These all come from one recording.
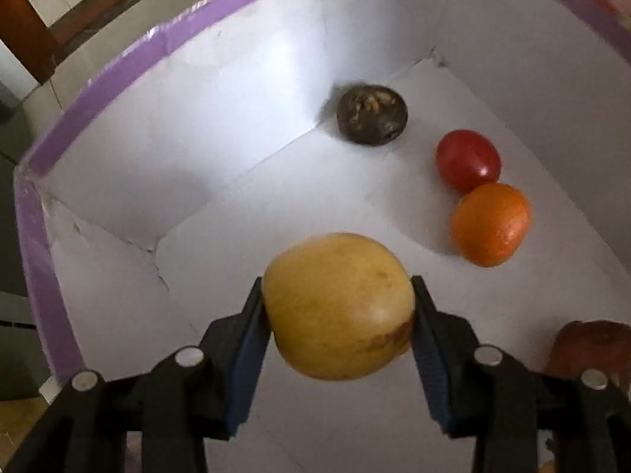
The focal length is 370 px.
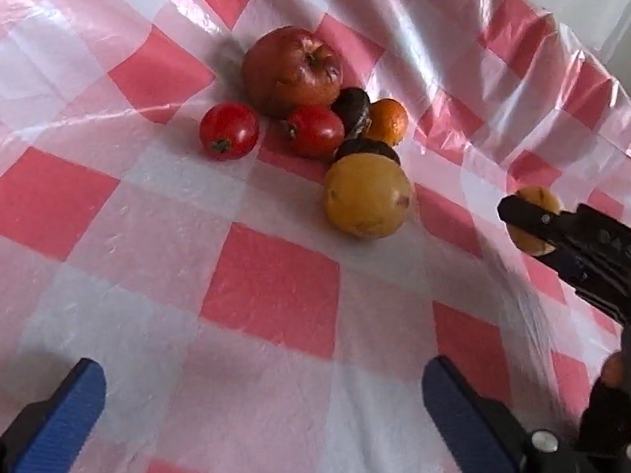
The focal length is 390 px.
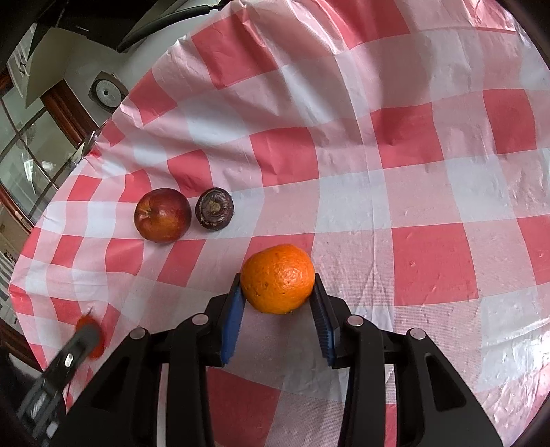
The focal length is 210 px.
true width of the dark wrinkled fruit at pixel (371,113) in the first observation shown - 4 cm
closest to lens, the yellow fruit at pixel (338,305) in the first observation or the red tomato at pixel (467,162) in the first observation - The yellow fruit
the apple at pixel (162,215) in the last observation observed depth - 19 cm
